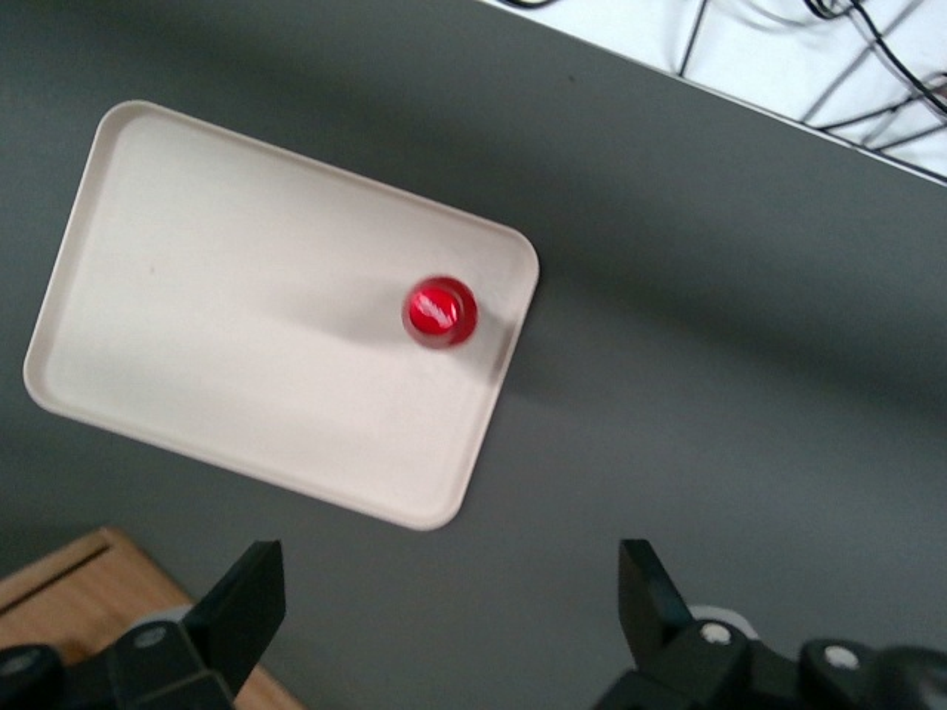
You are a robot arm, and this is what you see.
Question: If the robot shifts sideways to the camera's right, does it go toward or away from the tray at pixel (224, 296)?
Answer: away from

Question: Which way, right or left, is the wrong direction to pan the camera to centre the tray at pixel (224, 296)?
Answer: right

